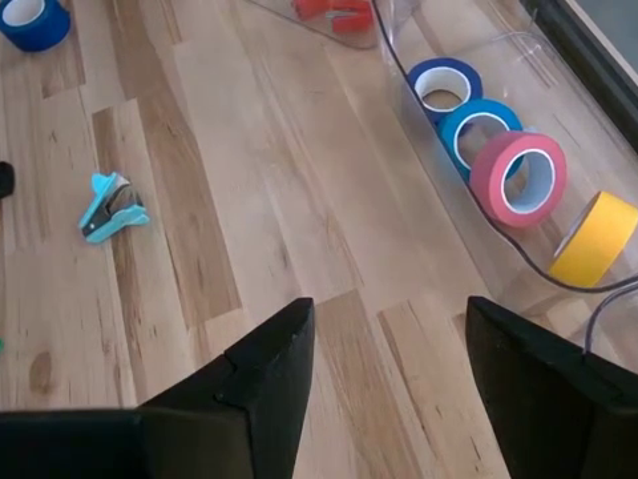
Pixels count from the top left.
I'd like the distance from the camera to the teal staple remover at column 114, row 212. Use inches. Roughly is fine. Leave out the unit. 13
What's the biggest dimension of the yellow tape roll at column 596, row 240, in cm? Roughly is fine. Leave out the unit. 6
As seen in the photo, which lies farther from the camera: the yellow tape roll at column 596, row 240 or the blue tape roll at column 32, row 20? blue tape roll
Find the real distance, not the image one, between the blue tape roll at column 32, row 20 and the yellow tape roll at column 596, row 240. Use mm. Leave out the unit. 529
